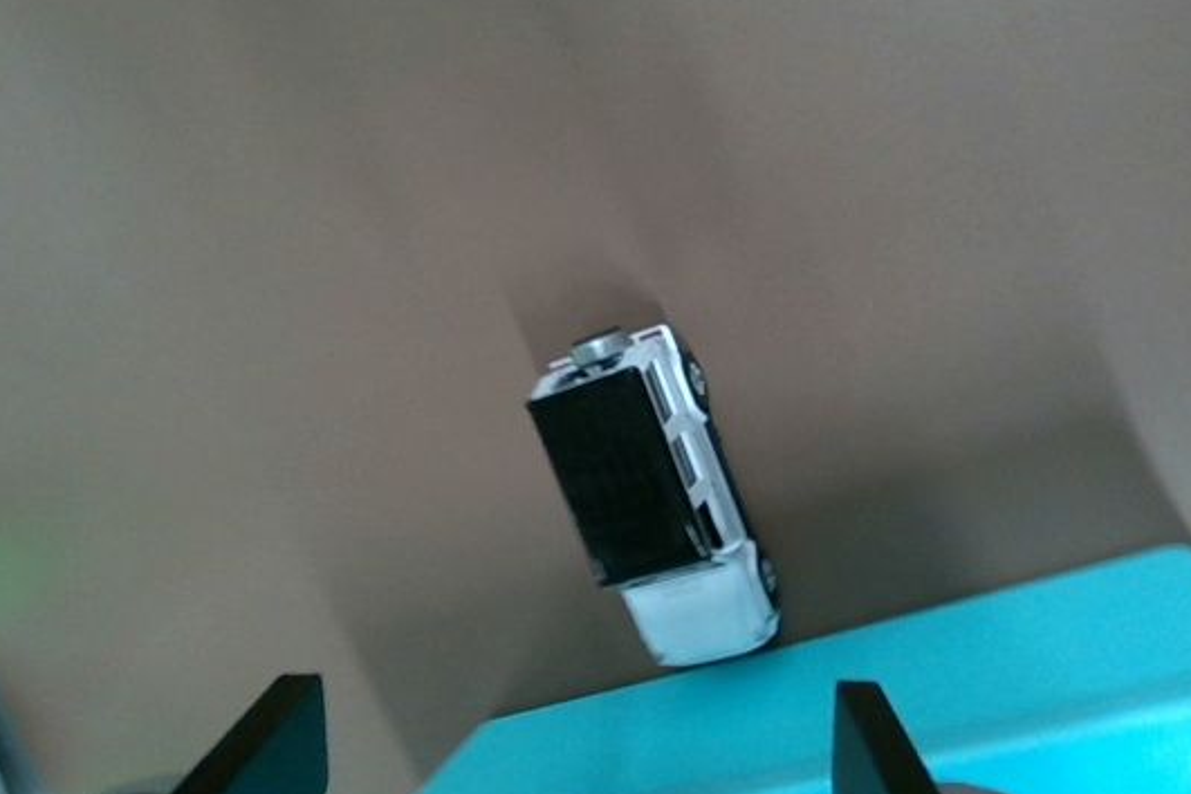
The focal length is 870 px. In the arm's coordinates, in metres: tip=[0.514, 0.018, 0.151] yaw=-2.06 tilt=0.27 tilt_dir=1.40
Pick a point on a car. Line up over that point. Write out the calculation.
Car: at (622, 418)
Where the gripper would land: (693, 511)
Gap right in the picture ≈ -0.021 m
Gap up in the picture ≈ 0.029 m
Picture right, in the arm's axes = (cos(yaw), sin(yaw)) = (cos(-2.06), sin(-2.06)) = (-0.470, -0.883)
Picture up, in the arm's axes = (-sin(yaw), cos(yaw)) = (0.883, -0.470)
Move = gap right * picture right + gap up * picture up = -0.021 * (-0.470, -0.883) + 0.029 * (0.883, -0.470) = (0.035, 0.005) m
Target = tip + move = (0.514, 0.018) + (0.035, 0.005) = (0.549, 0.023) m
Length of the move = sqrt(0.035^2 + 0.005^2) = 0.035 m
Already lined up (within 0.02 m)? 0.035 >= 0.02, so no
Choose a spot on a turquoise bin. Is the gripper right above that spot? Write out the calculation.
Turquoise bin: at (1124, 694)
Where the gripper would land: (693, 511)
Gap right in the picture ≈ 0.111 m
Gap up in the picture ≈ -0.020 m
Picture right, in the arm's axes = (cos(yaw), sin(yaw)) = (cos(-2.06), sin(-2.06)) = (-0.470, -0.883)
Picture up, in the arm's axes = (-sin(yaw), cos(yaw)) = (0.883, -0.470)
Move = gap right * picture right + gap up * picture up = 0.111 * (-0.470, -0.883) + (-0.020) * (0.883, -0.470) = (-0.070, -0.089) m
Target = tip + move = (0.514, 0.018) + (-0.070, -0.089) = (0.444, -0.071) m
Length of the move = sqrt((-0.070)^2 + (-0.089)^2) = 0.113 m
Lined up (within 0.02 m)? 0.113 >= 0.02, so no
